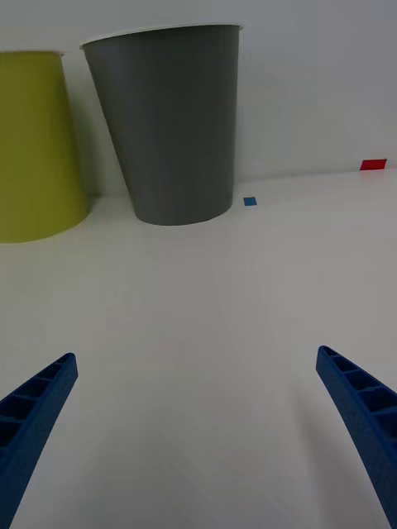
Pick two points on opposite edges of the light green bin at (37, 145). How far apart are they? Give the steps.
Real size ≈ 23.6 cm
Edge pixels: (46, 51), (46, 237)
Apparent size = 237 − 51 = 186 px
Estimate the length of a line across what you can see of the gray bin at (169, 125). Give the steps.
Real size ≈ 22.7 cm
Edge pixels: (160, 28), (171, 225)
Apparent size = √((171 − 160)² + (225 − 28)²) = 197 px
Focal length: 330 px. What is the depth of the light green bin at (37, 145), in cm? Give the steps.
Depth = focal length × real size ÷ apparent size = 330 × 23.6 ÷ 186 = 41.9 cm
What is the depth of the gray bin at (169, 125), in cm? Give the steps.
Depth = focal length × real size ÷ apparent size = 330 × 22.7 ÷ 197 = 38.0 cm
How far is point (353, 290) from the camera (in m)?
0.296
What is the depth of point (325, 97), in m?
0.535
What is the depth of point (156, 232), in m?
0.446
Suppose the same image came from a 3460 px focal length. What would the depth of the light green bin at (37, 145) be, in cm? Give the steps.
Depth = focal length × real size ÷ apparent size = 3460 × 23.6 ÷ 186 = 439.0 cm
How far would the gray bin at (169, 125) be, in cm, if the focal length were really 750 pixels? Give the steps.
Depth = focal length × real size ÷ apparent size = 750 × 22.7 ÷ 197 = 86.4 cm
